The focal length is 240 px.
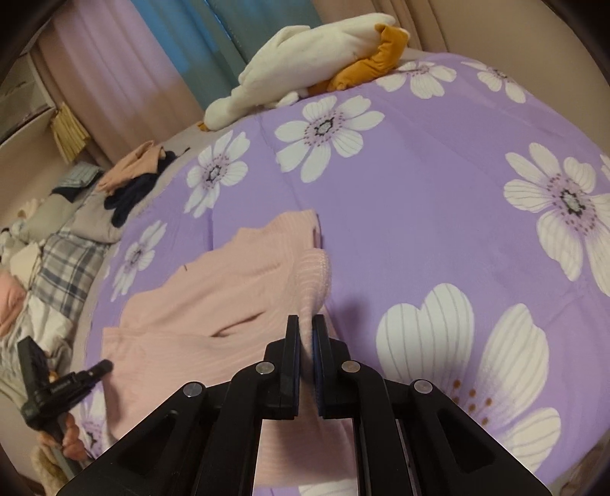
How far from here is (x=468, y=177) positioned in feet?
0.779

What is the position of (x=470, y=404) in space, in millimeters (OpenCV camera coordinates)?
(124, 106, 118)

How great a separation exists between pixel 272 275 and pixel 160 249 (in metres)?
0.376

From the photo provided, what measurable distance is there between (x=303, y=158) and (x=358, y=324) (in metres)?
0.322

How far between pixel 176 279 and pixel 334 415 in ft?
1.151

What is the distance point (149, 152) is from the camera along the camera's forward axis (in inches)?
25.28

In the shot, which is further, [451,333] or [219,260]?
[219,260]

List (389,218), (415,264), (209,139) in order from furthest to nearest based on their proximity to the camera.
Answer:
(209,139) → (389,218) → (415,264)

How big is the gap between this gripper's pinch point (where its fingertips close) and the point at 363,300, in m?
0.100

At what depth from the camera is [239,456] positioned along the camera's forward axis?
4.1 cm

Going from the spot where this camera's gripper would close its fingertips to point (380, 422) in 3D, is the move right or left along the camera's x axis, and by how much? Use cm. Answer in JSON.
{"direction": "right", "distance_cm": 2.0}

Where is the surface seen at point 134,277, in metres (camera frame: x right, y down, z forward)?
(-0.415, 0.037, 0.468)

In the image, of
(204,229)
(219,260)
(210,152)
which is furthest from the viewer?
(210,152)

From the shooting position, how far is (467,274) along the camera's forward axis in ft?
0.586

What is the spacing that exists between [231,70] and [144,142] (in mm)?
733

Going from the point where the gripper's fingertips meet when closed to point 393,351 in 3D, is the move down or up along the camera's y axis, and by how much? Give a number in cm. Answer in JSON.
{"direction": "down", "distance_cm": 3.6}

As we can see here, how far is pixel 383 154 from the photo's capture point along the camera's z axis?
313 millimetres

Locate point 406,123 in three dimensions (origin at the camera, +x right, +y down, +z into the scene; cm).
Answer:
(18.0, -24.2, 33.1)

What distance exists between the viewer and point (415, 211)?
24.3 centimetres

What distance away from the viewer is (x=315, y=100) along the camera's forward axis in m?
0.467

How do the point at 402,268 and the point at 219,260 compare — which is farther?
the point at 219,260

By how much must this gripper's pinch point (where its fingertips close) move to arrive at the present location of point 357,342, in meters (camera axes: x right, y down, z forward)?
(0.045, 0.032, 0.062)

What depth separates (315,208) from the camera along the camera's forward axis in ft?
1.056

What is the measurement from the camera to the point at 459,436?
4.3cm

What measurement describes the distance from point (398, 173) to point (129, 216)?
33.82 inches

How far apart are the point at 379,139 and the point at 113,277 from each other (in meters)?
0.771

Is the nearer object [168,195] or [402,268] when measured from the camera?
[402,268]
